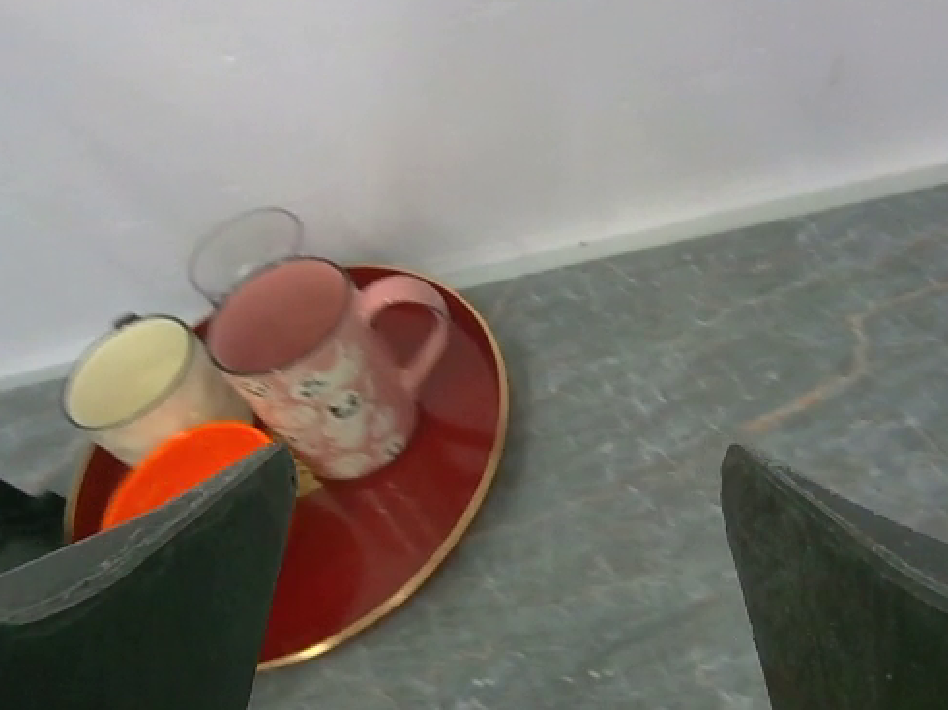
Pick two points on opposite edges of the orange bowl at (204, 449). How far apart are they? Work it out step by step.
True size ≈ 9.2 cm
Edge pixels: (106, 505), (246, 426)
Size in the image = sqrt((246 - 106)^2 + (505 - 426)^2) = 161 px
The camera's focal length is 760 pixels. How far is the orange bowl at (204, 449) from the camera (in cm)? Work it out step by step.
Depth = focal length * true size / size in the image = 760 * 9.2 / 161 = 43.4 cm
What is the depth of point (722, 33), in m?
0.470
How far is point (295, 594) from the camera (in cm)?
43.6
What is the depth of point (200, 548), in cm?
10.5
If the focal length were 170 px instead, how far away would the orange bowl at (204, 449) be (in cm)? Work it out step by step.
Depth = focal length * true size / size in the image = 170 * 9.2 / 161 = 9.7 cm
